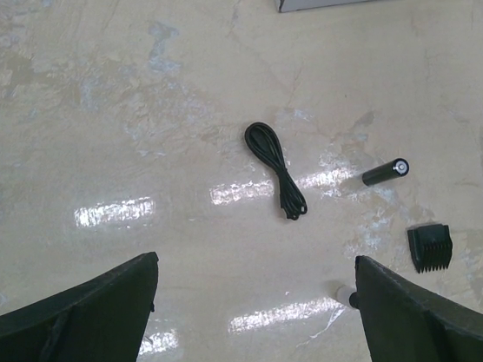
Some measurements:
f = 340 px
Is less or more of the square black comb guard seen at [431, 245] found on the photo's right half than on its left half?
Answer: more
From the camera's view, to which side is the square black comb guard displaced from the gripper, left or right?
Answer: right
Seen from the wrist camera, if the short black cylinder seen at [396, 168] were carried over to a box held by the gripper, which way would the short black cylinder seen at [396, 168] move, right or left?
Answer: left
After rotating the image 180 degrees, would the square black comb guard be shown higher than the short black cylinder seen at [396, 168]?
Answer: yes
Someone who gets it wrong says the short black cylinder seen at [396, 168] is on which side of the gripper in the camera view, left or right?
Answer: left
